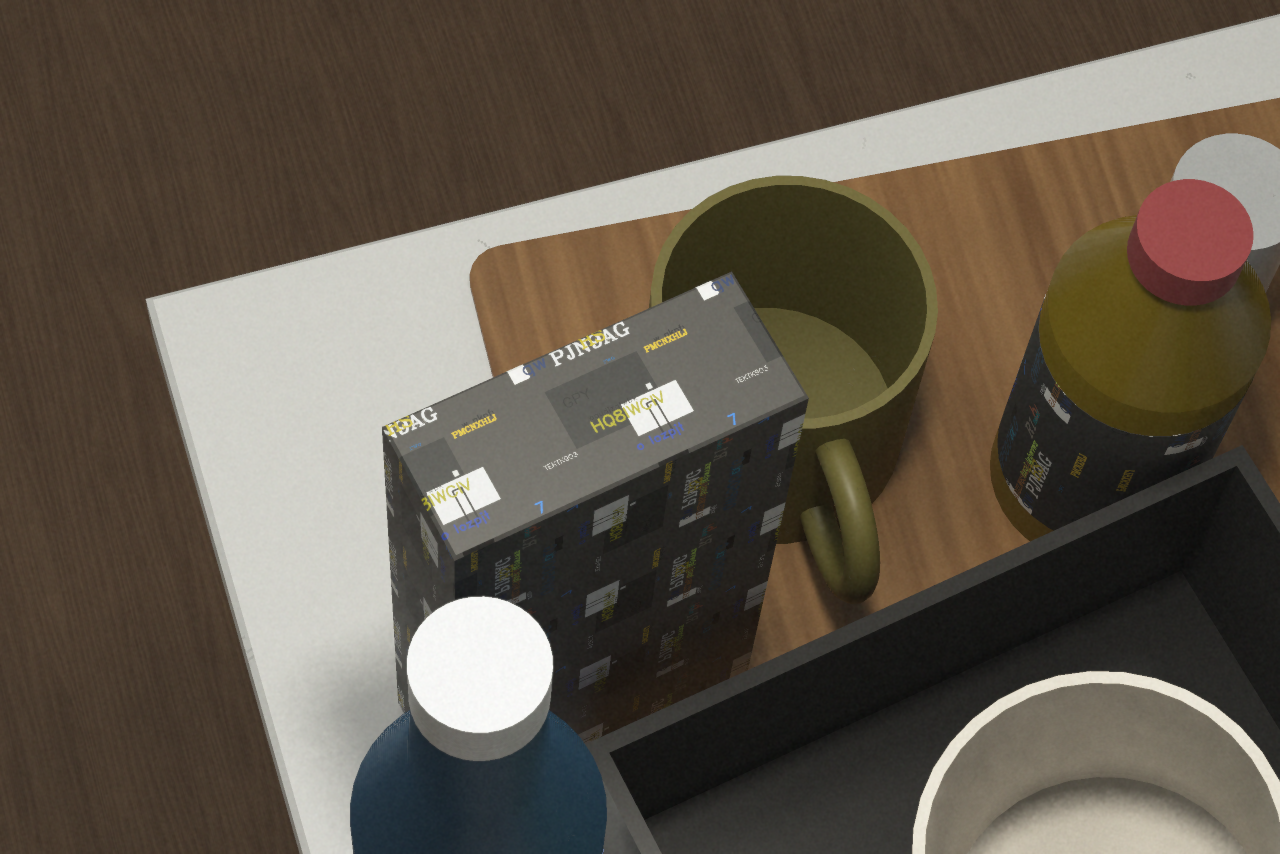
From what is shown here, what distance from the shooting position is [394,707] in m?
0.863

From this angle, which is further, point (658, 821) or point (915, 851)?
point (658, 821)

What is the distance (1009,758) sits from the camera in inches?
30.32

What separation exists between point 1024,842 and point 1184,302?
0.488ft

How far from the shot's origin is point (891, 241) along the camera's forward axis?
85.4cm

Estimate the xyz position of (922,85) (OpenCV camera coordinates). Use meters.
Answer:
(0.180, -0.218, 1.936)

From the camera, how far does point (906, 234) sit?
2.780ft

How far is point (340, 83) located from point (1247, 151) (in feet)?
3.646

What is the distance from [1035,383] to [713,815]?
15.0 centimetres

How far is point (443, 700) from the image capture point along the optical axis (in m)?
0.619

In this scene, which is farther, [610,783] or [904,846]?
[904,846]

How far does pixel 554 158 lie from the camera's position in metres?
1.898

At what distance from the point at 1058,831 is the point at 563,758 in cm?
17.8

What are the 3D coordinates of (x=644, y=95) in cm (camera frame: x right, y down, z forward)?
(0.3, -21.0, 192.2)

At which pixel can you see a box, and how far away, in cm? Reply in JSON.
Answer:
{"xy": [607, 502], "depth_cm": 70.2}

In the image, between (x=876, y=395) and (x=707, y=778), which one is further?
(x=876, y=395)

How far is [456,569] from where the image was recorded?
69.1 centimetres

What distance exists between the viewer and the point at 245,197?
6.150ft
